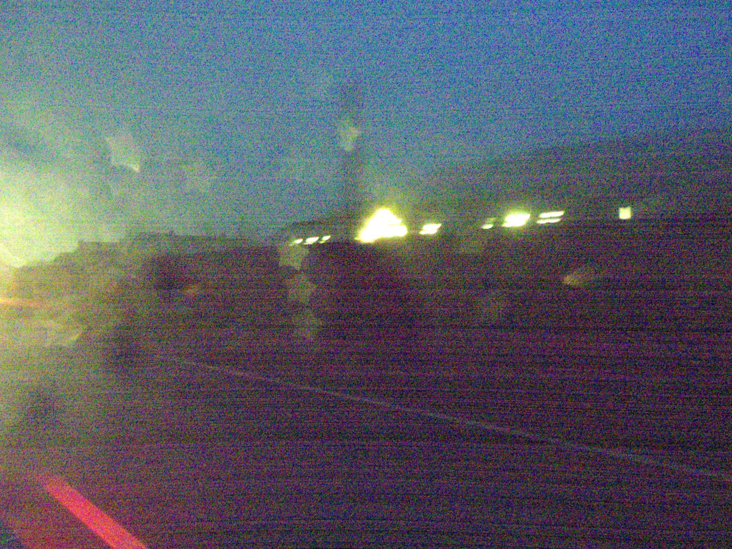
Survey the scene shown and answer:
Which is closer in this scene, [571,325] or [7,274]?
[571,325]

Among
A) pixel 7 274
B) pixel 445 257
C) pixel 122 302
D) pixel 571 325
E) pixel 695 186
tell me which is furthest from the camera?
pixel 7 274

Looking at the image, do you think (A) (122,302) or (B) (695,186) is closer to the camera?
(B) (695,186)

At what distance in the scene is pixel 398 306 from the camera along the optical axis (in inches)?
314

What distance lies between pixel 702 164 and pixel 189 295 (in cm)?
1093

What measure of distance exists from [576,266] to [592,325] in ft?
2.49

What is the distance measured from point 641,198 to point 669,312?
4.48 feet

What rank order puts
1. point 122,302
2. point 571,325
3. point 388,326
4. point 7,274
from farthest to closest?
point 7,274, point 122,302, point 388,326, point 571,325

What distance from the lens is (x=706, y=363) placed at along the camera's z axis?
15.4 feet

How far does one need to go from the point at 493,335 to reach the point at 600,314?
1.48 metres

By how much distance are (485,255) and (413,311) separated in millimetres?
1549

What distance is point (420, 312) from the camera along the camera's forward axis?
304 inches

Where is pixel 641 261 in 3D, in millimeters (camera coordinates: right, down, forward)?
(3335, -160, 5817)

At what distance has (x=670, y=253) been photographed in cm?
565

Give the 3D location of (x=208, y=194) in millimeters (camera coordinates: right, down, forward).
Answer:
(-1038, -513, 2936)

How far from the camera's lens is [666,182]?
5.71 metres

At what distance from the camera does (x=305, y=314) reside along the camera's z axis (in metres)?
9.32

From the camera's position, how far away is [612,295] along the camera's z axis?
6020 mm

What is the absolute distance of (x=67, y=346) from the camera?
10.3 m

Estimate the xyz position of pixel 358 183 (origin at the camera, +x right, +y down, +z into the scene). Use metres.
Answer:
(-0.26, -2.80, 14.38)

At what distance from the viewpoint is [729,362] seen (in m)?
4.58

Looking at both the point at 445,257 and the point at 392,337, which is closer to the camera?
the point at 392,337

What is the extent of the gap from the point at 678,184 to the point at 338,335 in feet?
15.9
